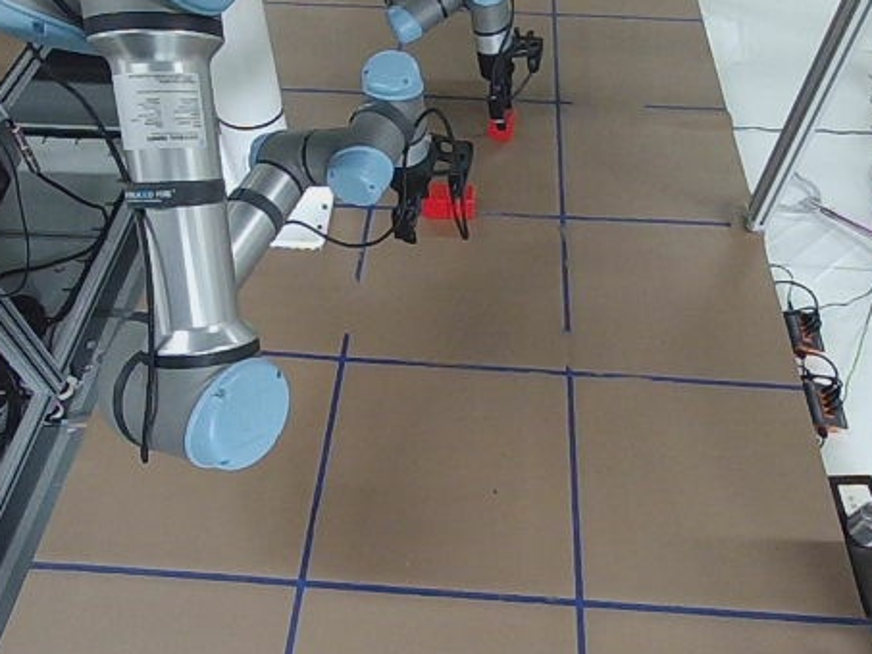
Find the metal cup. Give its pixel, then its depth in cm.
(869, 522), 108.6 cm
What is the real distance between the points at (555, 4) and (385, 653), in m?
1.781
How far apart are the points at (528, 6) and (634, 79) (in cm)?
41.7
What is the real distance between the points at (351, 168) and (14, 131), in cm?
144.8
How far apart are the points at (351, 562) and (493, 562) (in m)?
0.209
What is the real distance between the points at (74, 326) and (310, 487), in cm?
146.6
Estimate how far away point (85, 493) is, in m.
1.105
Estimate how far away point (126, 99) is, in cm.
62.0
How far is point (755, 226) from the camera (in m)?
1.421
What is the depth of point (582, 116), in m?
1.678
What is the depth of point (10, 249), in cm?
244.0
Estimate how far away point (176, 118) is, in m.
0.622
